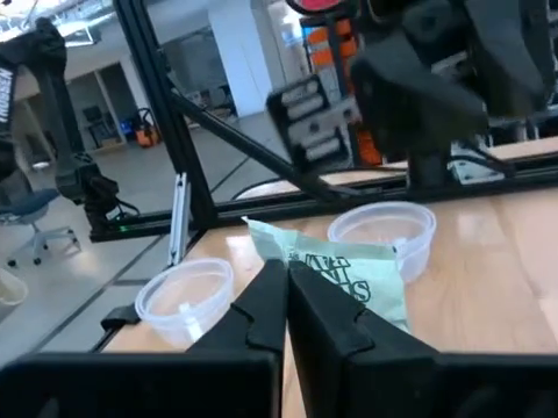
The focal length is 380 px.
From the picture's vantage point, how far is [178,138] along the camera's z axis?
22.90 inches

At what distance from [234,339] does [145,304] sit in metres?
0.339

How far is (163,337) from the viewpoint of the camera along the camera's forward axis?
366 millimetres

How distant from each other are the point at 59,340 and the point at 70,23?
4231 millimetres

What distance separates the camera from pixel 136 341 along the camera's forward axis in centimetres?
39.9

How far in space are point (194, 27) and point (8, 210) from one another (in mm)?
3095

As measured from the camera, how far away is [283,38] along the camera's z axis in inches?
184.46

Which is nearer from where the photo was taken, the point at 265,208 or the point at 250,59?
the point at 265,208

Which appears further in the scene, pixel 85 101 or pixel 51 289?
pixel 85 101

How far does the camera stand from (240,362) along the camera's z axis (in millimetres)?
34

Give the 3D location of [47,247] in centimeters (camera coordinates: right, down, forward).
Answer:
(-233.7, 39.2, 356.9)

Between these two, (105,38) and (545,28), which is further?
(105,38)

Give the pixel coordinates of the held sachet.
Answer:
(333, 279)

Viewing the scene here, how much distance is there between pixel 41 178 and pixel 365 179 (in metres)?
4.470

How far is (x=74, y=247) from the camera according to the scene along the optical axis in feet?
11.047

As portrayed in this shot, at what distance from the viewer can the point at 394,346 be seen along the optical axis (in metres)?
0.061

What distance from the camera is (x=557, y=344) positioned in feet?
0.917

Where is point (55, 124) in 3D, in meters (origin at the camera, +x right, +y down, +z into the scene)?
(-0.396, -0.149, 0.630)
